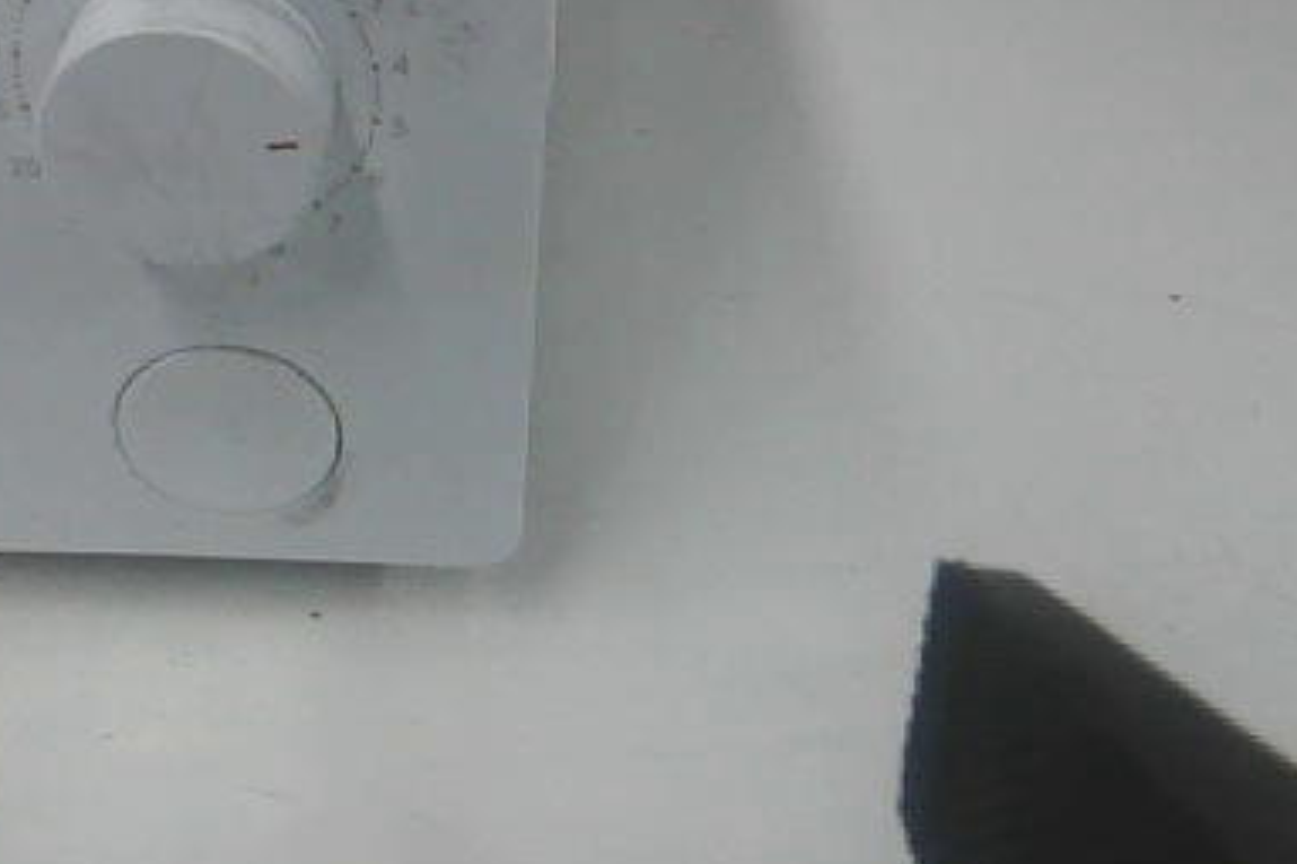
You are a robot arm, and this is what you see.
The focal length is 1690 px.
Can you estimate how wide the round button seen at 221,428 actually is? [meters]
0.035

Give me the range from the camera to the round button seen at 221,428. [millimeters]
263

